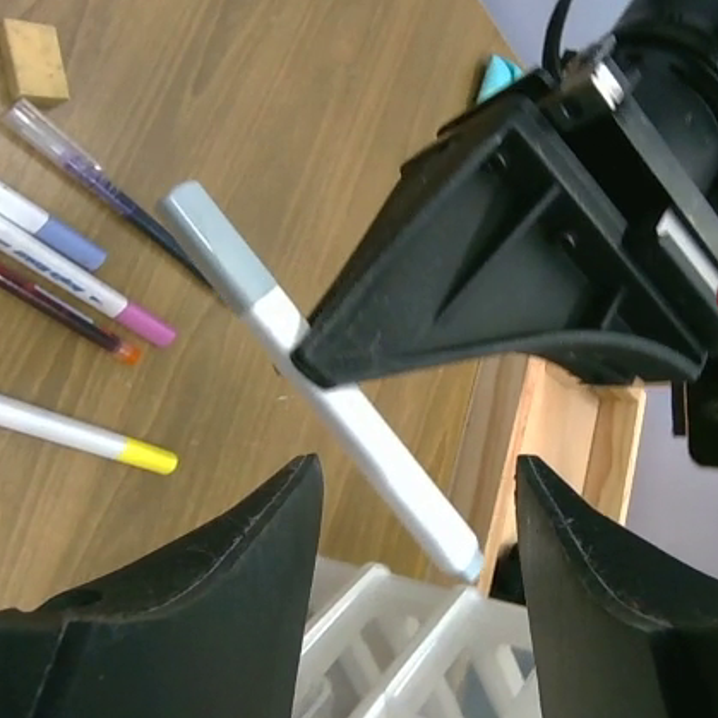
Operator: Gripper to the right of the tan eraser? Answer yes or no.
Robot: Yes
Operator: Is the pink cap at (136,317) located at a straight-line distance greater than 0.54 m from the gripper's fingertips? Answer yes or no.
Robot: No
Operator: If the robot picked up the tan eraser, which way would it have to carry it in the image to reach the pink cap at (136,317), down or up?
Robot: Down
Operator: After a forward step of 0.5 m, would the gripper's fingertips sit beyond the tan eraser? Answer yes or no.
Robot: Yes
